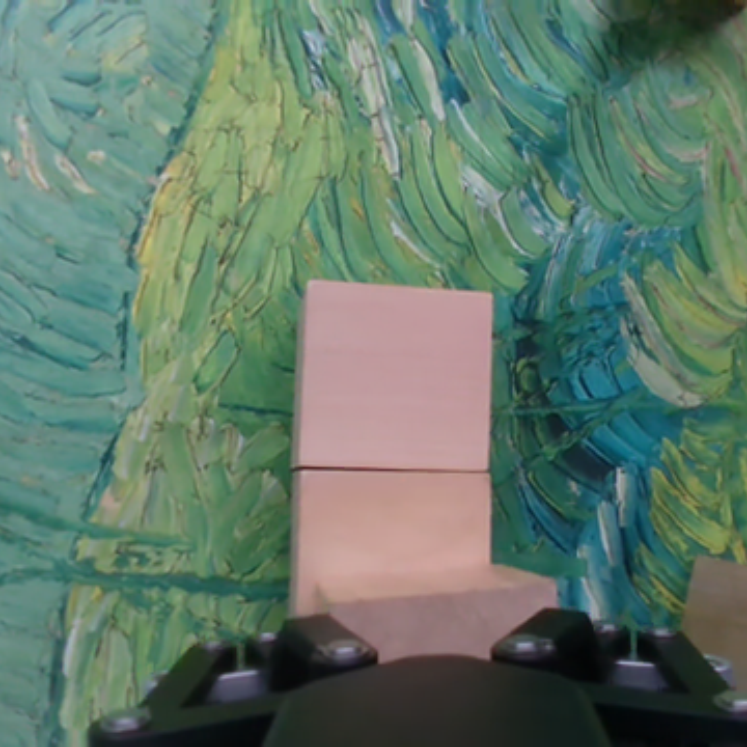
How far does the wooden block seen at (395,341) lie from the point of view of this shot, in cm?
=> approx. 29.6 cm
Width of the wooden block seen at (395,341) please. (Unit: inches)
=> approx. 2.4 in
